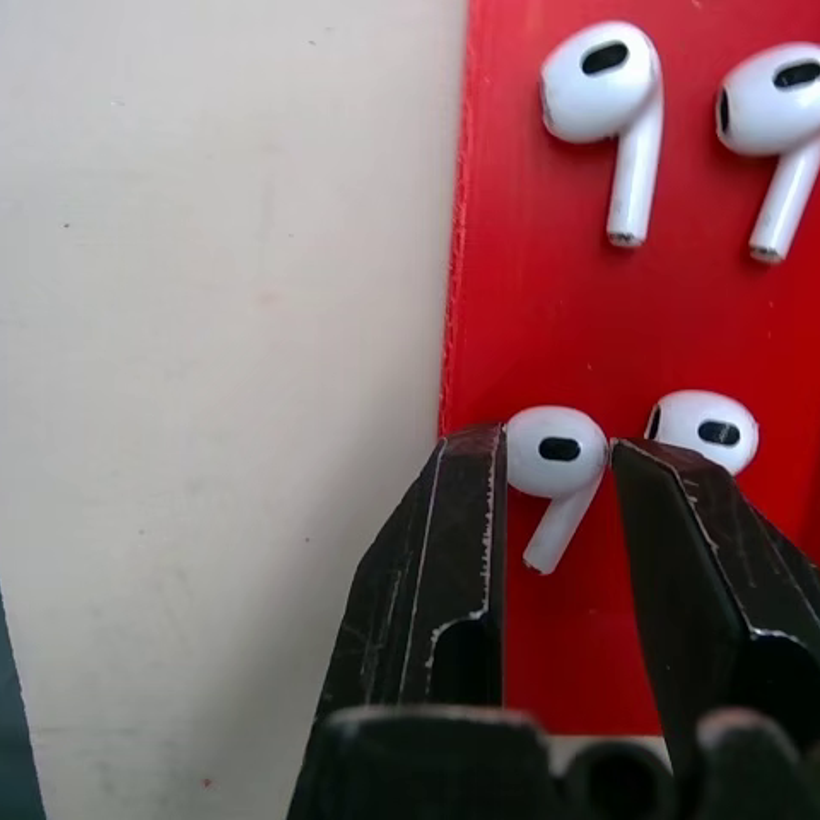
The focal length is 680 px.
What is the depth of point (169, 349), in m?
0.11
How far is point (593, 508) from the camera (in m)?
0.12
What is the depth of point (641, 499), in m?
0.09
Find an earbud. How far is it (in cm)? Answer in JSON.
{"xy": [602, 76], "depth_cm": 9.2}
